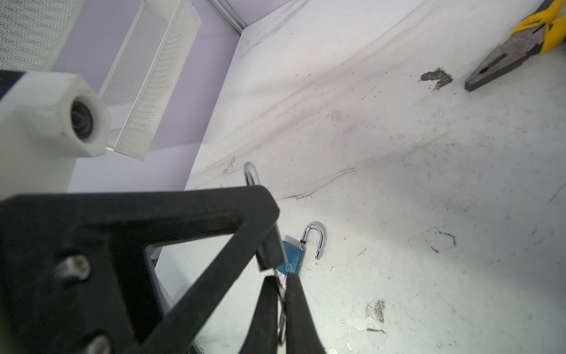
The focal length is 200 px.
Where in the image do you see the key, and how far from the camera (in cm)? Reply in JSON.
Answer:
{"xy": [279, 286], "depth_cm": 8.3}

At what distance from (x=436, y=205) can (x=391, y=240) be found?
0.174 feet

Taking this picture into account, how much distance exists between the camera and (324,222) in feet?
0.854

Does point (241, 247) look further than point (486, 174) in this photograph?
No

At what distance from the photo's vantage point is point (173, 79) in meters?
0.424

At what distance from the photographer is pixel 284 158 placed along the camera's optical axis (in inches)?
13.43

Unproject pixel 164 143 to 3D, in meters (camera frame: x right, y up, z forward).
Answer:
(-0.315, 0.071, 0.545)

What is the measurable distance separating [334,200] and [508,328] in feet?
0.546

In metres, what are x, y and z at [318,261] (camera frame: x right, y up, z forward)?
(0.049, -0.106, 0.249)

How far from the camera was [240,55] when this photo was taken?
0.579 m

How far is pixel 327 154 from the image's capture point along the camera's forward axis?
0.949 ft

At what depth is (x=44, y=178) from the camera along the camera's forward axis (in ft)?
0.297

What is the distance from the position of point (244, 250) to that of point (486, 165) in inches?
9.03

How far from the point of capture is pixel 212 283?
2.50 inches

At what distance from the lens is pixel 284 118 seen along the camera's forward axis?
1.226 ft

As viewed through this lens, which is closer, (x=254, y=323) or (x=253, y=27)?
(x=254, y=323)

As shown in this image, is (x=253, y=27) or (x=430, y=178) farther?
(x=253, y=27)

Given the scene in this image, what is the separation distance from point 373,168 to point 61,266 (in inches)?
10.13
